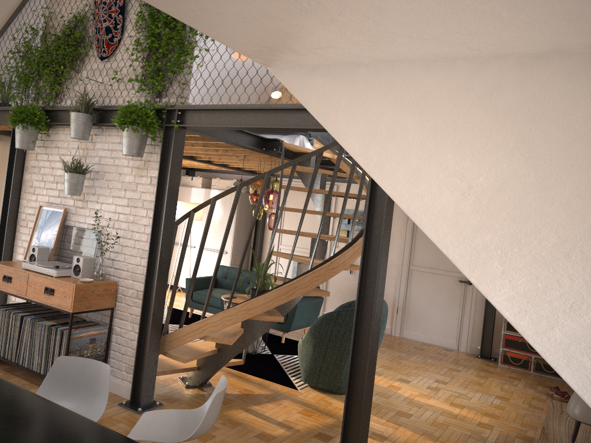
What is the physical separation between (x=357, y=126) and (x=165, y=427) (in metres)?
1.92

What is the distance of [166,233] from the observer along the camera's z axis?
4.26 m

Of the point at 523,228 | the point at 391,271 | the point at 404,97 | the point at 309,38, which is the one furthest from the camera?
the point at 391,271

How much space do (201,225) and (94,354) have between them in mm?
5174

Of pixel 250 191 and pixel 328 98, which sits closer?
pixel 328 98

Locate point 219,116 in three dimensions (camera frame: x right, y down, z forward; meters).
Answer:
(-0.61, -0.67, 4.08)

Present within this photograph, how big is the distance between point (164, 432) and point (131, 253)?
228 cm

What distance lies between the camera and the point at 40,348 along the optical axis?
4.34m

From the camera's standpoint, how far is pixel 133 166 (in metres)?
4.59

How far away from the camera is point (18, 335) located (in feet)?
14.8

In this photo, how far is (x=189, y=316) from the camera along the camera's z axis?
25.4 feet

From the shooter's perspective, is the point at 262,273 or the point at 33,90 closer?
the point at 262,273

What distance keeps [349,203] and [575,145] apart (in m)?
7.51

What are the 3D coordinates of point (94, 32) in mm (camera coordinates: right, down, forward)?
(-1955, -1632, 4972)

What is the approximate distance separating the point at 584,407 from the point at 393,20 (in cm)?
266

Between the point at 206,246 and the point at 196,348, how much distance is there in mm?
4873

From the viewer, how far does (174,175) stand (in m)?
4.28

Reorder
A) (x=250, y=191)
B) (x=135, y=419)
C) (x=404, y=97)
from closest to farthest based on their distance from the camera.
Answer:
(x=404, y=97) < (x=135, y=419) < (x=250, y=191)

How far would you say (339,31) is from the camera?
122 centimetres

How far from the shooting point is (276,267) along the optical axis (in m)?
9.28

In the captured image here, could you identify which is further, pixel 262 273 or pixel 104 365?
pixel 262 273

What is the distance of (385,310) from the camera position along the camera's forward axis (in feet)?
16.9

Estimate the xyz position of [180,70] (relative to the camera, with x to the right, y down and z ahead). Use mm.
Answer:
(-963, -1085, 4277)
